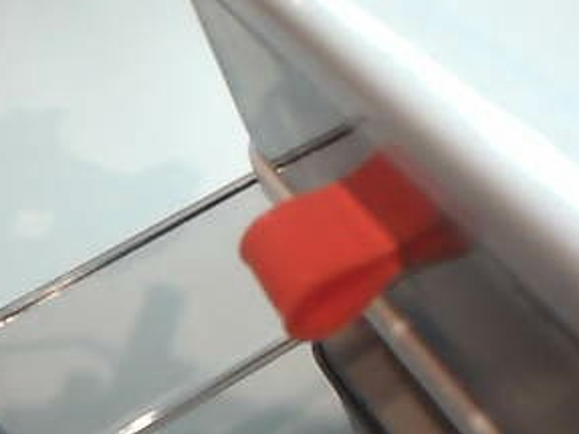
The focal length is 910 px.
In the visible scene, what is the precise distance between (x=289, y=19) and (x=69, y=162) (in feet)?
1.53

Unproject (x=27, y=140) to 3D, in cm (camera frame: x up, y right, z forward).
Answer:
(4.6, -15.8, 57.7)

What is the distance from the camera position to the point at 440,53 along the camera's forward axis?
0.08 metres

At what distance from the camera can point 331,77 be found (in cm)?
9.2

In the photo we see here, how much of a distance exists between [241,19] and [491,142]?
0.05 meters

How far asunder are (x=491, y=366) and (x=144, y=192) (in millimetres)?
416

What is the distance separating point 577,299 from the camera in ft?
0.21

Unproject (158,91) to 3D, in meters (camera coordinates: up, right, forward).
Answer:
(0.077, -0.080, 0.577)

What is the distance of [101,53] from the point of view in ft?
2.07

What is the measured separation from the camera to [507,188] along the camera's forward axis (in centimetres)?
7.0

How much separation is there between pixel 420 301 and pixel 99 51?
21.72 inches

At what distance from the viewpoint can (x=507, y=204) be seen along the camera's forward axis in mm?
70

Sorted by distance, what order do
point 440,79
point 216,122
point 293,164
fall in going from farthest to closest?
point 216,122 → point 293,164 → point 440,79

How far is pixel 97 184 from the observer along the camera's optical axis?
1.715ft

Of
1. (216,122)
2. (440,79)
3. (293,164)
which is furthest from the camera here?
(216,122)

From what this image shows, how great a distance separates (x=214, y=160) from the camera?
0.51 metres

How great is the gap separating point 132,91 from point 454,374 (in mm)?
493

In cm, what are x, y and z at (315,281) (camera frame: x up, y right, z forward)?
(-0.7, 0.3, 10.3)

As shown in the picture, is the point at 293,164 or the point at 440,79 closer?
the point at 440,79

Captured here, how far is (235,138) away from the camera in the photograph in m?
0.52

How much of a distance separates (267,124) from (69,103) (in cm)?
47.2
